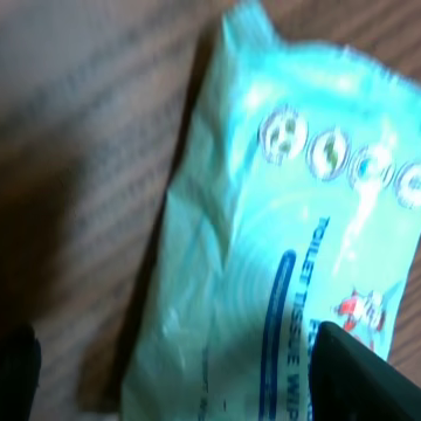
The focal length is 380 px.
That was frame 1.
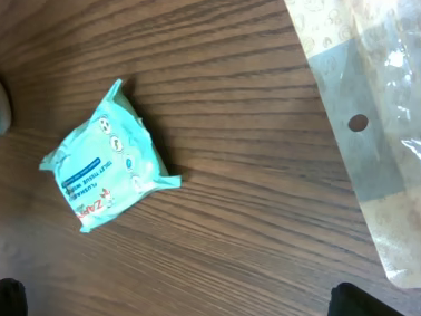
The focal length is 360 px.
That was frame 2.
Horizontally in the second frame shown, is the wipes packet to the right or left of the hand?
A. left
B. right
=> A
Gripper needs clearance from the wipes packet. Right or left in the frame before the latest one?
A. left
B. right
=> A
